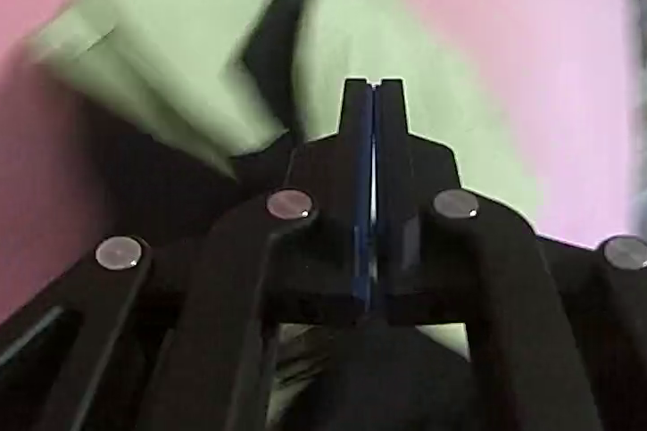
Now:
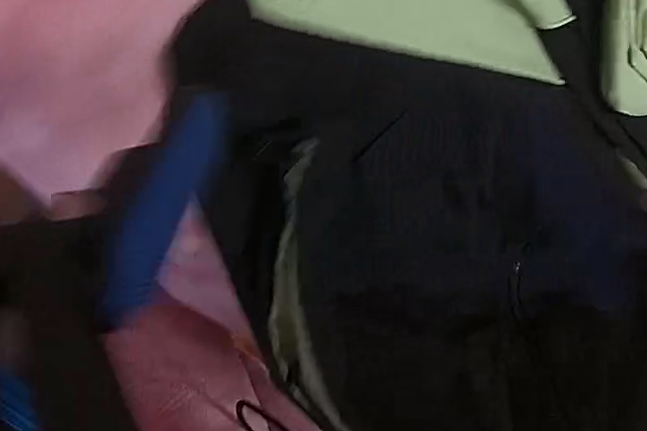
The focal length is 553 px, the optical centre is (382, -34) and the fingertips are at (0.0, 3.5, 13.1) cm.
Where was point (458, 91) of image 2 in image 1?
[168, 220]
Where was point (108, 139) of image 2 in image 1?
out of view
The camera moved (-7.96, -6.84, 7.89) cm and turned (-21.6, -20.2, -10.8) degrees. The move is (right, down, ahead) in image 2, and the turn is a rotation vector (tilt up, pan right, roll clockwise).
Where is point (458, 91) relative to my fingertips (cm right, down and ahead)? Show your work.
Match in image 1: (168, 220)
Lens distortion: too large to triangulate
Estimated depth ≈ 34.0 cm
Right of the camera ≈ 4.8 cm
Down from the camera ≈ 7.9 cm
Offset = (right, down, depth) − fingertips = (4.8, 7.9, 34.0) − (0.0, 3.5, 13.1) = (4.8, 4.4, 20.9) cm
If I closed now, would that point be between the fingertips? no
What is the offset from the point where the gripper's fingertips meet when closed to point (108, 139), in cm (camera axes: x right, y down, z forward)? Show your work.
Match in image 1: out of view, so can't triangulate
Estimated depth ≈ 24.2 cm
Right of the camera ≈ -13.7 cm
Down from the camera ≈ 8.7 cm
Offset = (right, down, depth) − fingertips = (-13.7, 8.7, 24.2) − (0.0, 3.5, 13.1) = (-13.7, 5.2, 11.1) cm
If I closed now, would that point be between the fingertips? no
